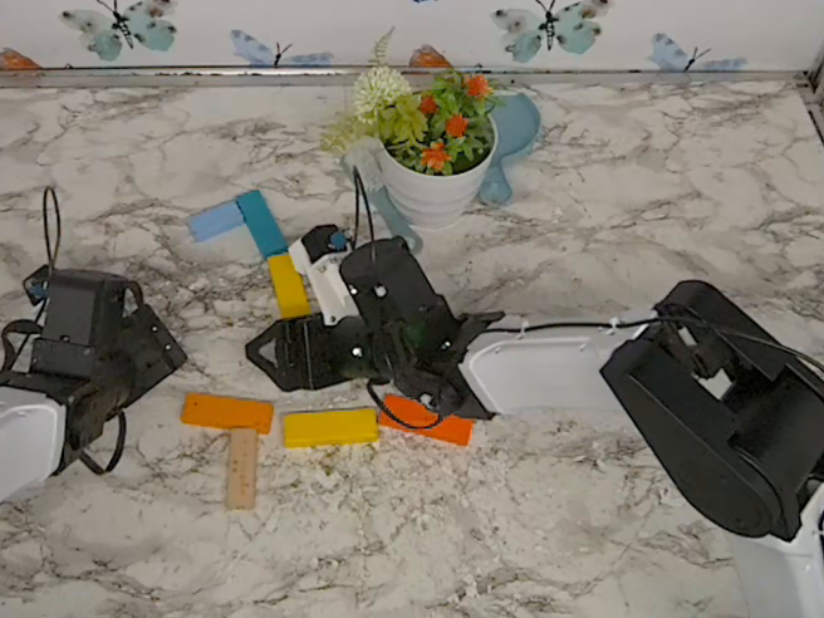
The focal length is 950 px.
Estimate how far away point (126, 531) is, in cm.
87.5
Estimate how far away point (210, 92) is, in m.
1.241
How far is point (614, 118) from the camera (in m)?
1.203
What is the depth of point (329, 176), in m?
1.143
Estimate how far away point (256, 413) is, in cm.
94.5
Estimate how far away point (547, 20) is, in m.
1.220
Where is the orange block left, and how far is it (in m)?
(196, 408), 0.938 m
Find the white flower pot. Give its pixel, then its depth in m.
(439, 200), 1.036 m
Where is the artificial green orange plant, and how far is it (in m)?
(445, 127), 0.984 m
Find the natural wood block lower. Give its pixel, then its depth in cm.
(240, 487), 88.3 cm
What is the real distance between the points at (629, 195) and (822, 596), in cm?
58.5
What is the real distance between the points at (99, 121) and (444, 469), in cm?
60.5
